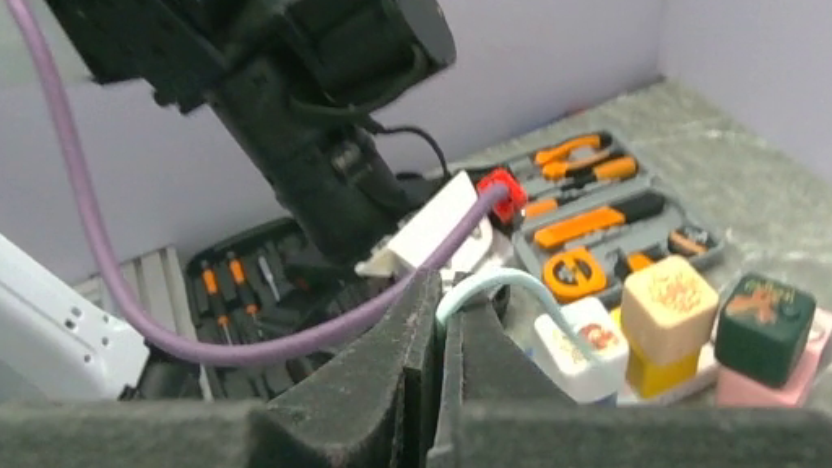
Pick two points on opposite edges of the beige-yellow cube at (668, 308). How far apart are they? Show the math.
Physical size ≈ 7.6 cm
Edge pixels: (647, 266), (690, 353)
Apparent size = √((690 − 647)² + (353 − 266)²) = 97 px
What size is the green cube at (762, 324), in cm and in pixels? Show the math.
Physical size ≈ 7.5 cm
Edge pixels: (742, 373), (780, 283)
Apparent size = √((780 − 742)² + (373 − 283)²) = 98 px
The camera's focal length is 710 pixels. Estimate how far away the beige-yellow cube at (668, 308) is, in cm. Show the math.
Distance from the camera = focal length × physical size ÷ apparent size = 710 × 7.6 ÷ 97 = 55.6 cm
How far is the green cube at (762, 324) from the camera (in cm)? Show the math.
Distance from the camera = focal length × physical size ÷ apparent size = 710 × 7.5 ÷ 98 = 54.3 cm
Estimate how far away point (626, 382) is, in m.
0.612
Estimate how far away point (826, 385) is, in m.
0.632
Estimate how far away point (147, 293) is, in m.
0.782
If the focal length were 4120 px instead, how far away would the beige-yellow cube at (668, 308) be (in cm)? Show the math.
Distance from the camera = focal length × physical size ÷ apparent size = 4120 × 7.6 ÷ 97 = 322.8 cm
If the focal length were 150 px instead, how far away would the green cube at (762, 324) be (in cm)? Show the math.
Distance from the camera = focal length × physical size ÷ apparent size = 150 × 7.5 ÷ 98 = 11.5 cm
